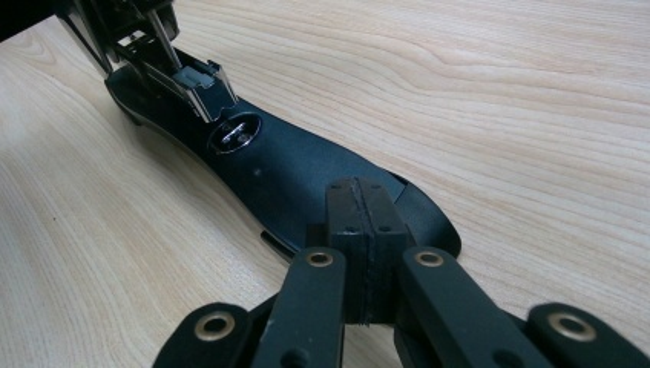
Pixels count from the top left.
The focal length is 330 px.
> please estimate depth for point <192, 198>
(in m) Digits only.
0.159
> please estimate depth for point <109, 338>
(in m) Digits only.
0.124
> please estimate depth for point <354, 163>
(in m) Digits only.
0.128
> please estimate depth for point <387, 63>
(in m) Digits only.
0.194
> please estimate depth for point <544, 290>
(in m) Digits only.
0.103
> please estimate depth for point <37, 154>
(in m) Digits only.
0.212
